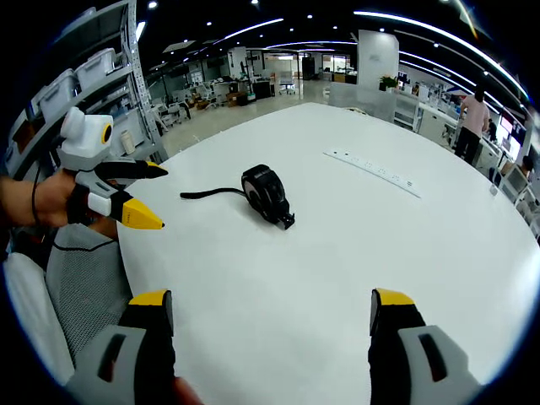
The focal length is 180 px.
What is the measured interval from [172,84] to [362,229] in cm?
632.8

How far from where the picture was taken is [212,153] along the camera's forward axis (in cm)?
54.8

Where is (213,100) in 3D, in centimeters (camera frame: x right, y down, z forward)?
(-174.2, -315.7, 433.4)

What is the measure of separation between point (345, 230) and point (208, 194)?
0.301m

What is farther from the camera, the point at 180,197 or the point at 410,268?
the point at 180,197

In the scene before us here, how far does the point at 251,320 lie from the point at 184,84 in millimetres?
6438

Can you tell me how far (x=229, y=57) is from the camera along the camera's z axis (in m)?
4.123

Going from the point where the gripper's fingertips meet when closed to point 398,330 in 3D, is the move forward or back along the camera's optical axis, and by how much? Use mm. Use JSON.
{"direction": "back", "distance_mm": 70}

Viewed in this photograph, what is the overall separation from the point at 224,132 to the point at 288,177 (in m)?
0.444

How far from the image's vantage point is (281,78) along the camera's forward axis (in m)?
4.622

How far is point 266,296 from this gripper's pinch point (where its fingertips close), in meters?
0.119

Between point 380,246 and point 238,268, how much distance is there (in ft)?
0.784

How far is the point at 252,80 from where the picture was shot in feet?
13.679

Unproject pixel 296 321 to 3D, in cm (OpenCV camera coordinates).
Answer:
(3.0, 14.7, 19.9)

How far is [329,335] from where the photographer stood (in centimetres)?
17.9

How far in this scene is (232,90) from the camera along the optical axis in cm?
423.7

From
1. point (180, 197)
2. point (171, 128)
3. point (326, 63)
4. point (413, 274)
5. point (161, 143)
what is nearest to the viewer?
point (413, 274)

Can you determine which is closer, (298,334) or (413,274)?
(298,334)

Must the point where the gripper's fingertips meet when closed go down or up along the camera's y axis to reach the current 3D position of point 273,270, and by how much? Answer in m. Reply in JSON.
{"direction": "down", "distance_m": 0.030}

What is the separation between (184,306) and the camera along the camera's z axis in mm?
215

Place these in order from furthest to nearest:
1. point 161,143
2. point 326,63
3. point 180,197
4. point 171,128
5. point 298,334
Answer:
1. point 326,63
2. point 171,128
3. point 161,143
4. point 180,197
5. point 298,334

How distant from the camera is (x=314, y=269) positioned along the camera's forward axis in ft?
0.821

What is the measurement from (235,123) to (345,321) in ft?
11.177

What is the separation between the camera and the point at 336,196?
1.178 ft

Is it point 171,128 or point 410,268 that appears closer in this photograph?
point 410,268

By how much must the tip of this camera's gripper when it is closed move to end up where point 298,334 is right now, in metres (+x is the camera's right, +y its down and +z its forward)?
(0.028, 0.099, 0.060)

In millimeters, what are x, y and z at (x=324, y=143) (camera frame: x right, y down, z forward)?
(166, -211, 538)
